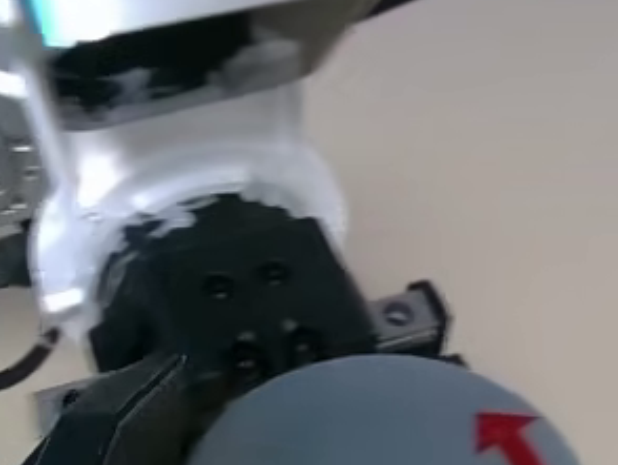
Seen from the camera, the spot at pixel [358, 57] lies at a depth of 647 mm.
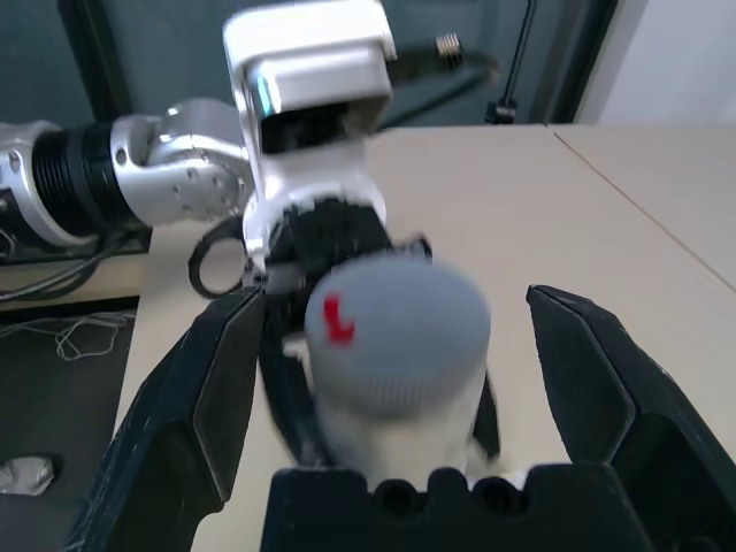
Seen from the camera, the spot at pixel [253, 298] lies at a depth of 115 mm.
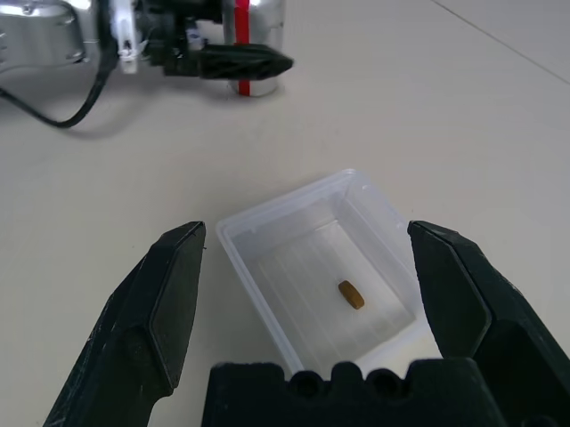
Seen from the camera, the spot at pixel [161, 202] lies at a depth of 285 mm.
